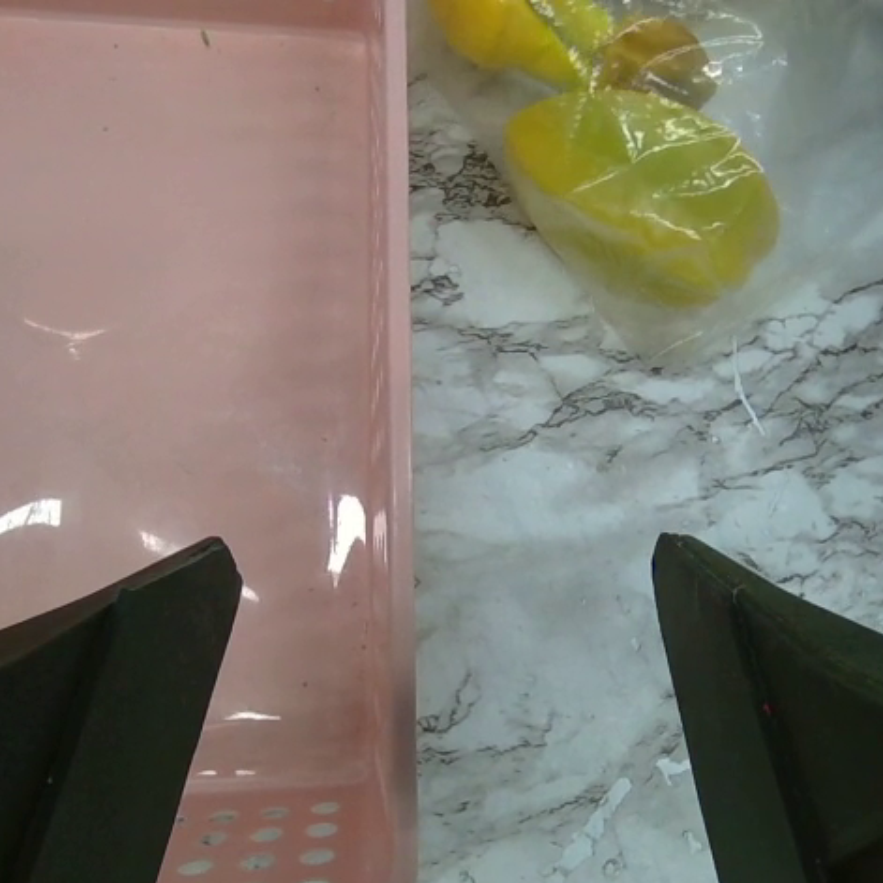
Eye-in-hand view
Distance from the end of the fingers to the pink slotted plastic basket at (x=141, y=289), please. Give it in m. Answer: about 0.168m
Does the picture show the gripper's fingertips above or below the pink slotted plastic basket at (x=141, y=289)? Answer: below
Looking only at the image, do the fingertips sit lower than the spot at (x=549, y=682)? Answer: no
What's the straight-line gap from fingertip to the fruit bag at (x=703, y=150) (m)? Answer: about 0.159m
